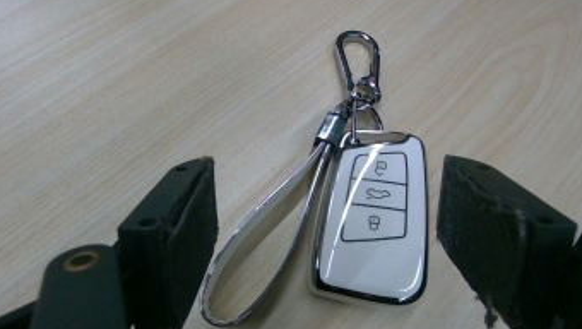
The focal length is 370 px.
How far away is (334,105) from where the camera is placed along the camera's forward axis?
16.9 centimetres

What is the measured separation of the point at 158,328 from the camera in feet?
0.231

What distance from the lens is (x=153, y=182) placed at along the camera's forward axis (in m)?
0.147

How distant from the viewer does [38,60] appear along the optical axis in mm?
167

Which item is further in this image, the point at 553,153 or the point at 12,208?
the point at 553,153

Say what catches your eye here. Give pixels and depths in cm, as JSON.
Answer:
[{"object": "key fob", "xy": [375, 213], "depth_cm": 13.2}]

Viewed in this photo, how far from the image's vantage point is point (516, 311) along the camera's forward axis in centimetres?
6.9

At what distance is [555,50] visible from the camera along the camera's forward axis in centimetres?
19.4

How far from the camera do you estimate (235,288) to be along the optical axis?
0.133 m

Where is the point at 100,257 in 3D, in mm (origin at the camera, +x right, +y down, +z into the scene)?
(-34, 17, 67)

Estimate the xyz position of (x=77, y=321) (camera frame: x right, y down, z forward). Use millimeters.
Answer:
(-30, 22, 54)

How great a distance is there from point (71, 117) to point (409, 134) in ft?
0.462

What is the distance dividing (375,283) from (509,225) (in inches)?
2.44

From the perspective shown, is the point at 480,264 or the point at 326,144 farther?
the point at 326,144

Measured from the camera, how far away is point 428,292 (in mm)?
138
